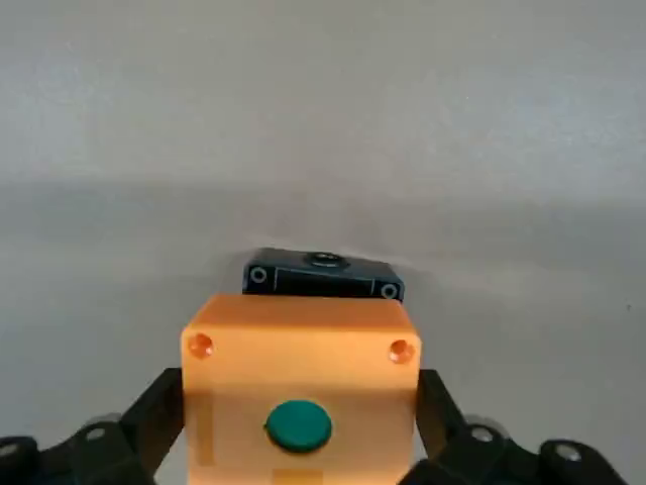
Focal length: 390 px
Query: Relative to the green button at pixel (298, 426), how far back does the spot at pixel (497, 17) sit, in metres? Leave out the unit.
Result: 0.051
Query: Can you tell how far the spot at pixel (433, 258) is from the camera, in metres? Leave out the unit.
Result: 0.201
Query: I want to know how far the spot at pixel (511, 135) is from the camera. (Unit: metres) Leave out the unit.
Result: 0.190
